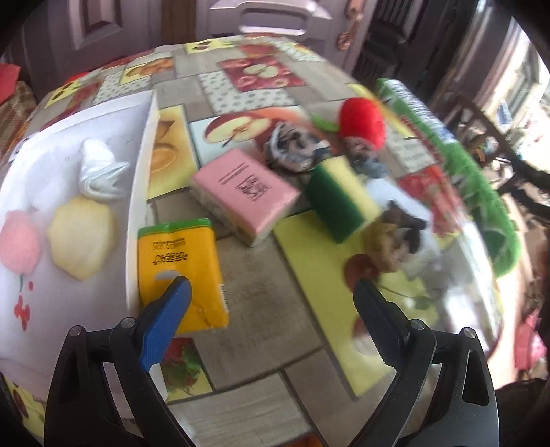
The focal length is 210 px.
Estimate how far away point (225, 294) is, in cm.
14.0
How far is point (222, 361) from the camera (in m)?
0.117
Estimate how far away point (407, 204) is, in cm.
18.0
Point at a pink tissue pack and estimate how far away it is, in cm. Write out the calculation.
Location: (249, 197)
Edges: (219, 219), (265, 166)
Size in the image = √((265 - 219)² + (219 - 166)²) = 70 px
Physical size ≈ 5.4 cm
Depth = focal length · physical size / size in the image = 210 · 5.4 / 70 = 16.2 cm
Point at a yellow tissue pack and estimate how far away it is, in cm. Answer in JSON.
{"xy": [172, 249], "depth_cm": 12.1}
